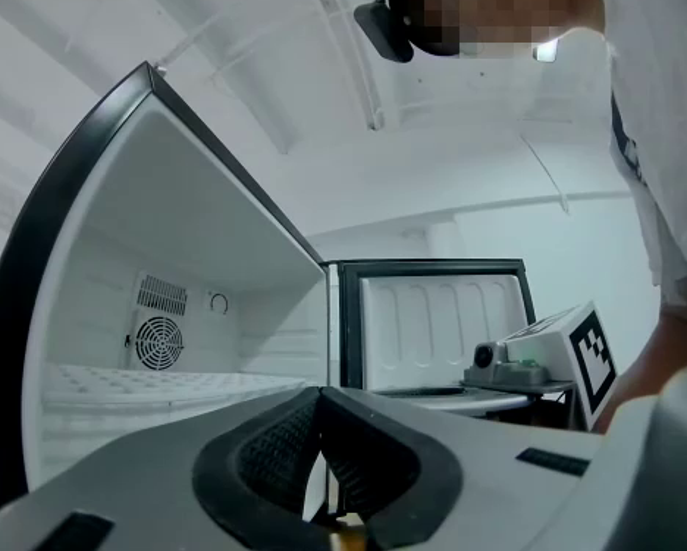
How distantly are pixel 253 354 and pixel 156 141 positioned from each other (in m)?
0.421

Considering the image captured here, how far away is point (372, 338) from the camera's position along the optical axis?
0.425 meters

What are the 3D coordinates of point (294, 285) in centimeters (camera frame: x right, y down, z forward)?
(-10.6, 2.2, 47.0)

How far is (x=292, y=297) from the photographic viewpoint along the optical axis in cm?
46.2

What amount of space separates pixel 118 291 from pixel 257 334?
0.932 feet

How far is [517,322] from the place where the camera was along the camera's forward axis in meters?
0.451

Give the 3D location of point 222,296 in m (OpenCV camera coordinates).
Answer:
(-0.268, 0.045, 0.446)

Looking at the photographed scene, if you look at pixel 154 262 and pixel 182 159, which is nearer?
pixel 182 159

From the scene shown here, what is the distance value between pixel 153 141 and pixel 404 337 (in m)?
0.478

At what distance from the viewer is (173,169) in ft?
0.558

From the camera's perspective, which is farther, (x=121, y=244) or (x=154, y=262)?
(x=154, y=262)

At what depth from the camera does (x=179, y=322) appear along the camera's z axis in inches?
12.98

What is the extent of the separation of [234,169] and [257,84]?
10.739 feet

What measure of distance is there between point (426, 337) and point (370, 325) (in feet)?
0.390

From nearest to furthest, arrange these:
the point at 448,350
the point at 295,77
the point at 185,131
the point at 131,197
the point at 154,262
1. the point at 185,131
2. the point at 131,197
3. the point at 154,262
4. the point at 448,350
5. the point at 295,77

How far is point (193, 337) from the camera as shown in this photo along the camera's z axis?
35.1cm

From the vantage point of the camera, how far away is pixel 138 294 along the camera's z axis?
0.263 meters

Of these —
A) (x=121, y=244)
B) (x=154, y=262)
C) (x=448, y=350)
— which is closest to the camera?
(x=121, y=244)

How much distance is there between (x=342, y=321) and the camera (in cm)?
42.7

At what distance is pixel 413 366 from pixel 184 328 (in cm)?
44.1

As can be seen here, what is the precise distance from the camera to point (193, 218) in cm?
24.0

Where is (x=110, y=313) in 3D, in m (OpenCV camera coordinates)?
(-0.327, 0.052, 0.214)

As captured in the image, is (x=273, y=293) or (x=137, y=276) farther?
(x=273, y=293)
